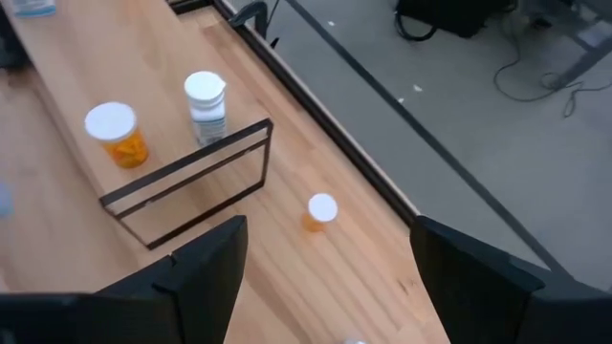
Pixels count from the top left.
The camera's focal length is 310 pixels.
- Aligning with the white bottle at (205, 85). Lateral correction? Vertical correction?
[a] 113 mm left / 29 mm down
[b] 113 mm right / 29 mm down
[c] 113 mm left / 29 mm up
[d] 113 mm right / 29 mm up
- c
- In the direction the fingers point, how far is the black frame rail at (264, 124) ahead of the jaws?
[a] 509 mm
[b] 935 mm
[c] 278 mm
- c
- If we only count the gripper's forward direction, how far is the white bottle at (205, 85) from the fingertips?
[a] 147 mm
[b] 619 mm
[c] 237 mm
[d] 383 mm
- c
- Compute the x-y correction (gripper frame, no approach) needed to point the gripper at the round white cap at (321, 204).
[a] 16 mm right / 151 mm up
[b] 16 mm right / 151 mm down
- b
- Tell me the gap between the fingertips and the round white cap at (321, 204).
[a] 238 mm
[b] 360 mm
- b
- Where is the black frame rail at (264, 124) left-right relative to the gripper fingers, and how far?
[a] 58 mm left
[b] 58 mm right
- a
